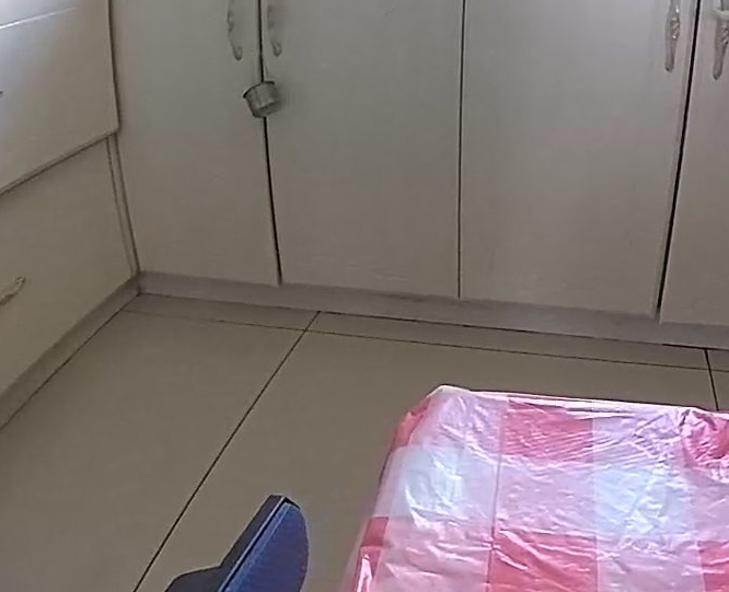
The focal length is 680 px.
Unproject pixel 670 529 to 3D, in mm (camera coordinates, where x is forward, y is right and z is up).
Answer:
(316, 158, -126)

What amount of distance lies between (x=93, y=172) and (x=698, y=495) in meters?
1.265

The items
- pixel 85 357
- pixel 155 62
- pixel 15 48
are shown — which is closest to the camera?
pixel 15 48

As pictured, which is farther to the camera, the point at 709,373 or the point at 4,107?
the point at 709,373

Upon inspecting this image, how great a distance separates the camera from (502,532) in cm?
32.9

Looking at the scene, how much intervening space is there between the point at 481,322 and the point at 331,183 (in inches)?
15.27

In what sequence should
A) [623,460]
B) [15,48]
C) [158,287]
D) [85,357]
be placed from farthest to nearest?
[158,287] > [85,357] > [15,48] > [623,460]

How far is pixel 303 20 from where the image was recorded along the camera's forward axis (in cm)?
109.6

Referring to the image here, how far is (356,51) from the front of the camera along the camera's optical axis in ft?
3.593

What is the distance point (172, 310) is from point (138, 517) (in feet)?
1.996

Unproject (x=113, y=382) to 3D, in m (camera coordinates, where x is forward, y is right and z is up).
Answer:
(1.242, -0.496, -0.158)

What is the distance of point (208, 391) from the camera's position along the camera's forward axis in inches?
47.31

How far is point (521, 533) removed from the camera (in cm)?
32.7

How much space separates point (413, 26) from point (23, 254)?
793mm

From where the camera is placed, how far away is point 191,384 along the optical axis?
4.006 feet

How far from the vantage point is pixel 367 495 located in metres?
0.948

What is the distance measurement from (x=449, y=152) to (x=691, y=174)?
410 mm

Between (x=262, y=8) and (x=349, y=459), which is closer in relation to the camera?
(x=349, y=459)

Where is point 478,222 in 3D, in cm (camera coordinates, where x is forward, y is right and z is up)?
(117.5, 20.0, 13.0)

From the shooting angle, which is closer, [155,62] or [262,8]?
[262,8]

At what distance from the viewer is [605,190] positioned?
1063 mm

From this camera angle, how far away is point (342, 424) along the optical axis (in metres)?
1.090

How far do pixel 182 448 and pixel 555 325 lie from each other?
2.330 ft
